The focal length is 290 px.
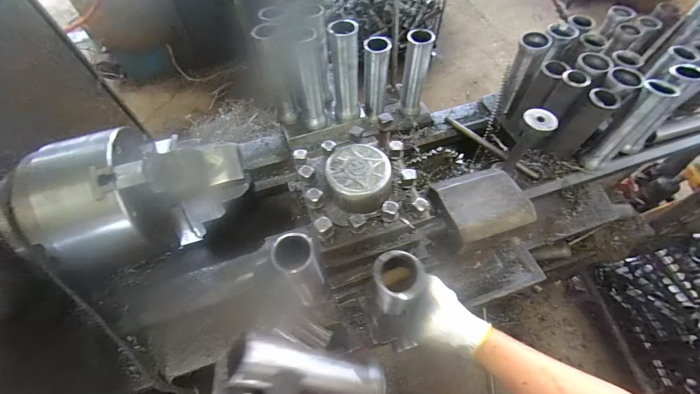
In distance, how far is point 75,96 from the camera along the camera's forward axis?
0.655 metres

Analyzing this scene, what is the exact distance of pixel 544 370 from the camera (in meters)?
0.311

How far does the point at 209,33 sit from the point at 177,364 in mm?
2212

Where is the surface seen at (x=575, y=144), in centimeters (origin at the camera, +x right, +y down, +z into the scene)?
(47.9, -11.1, 62.4)

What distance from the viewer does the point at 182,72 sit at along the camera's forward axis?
7.186 feet

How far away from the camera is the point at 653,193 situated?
132.5cm

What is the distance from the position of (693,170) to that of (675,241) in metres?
0.410

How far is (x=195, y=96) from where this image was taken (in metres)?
2.044

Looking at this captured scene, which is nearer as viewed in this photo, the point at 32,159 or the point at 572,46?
the point at 32,159

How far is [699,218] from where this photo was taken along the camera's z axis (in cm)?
85.3

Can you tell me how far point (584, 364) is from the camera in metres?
1.169

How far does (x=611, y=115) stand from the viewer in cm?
57.4

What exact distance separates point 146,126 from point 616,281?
251.0cm

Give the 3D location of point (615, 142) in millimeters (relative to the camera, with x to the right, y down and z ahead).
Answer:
(541, -112, 599)

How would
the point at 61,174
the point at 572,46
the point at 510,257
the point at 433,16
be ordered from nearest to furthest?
1. the point at 61,174
2. the point at 510,257
3. the point at 572,46
4. the point at 433,16

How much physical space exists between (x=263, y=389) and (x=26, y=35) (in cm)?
77.8

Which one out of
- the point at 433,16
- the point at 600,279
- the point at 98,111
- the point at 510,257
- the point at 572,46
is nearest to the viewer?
the point at 510,257

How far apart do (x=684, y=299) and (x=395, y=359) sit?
3.217 ft

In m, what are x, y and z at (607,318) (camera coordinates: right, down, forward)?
(1.026, 0.482, 1.170)

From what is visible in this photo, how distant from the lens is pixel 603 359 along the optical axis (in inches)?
45.92

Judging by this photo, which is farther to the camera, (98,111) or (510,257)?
(98,111)

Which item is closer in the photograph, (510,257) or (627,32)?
(510,257)

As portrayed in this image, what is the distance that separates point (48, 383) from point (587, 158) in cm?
100.8
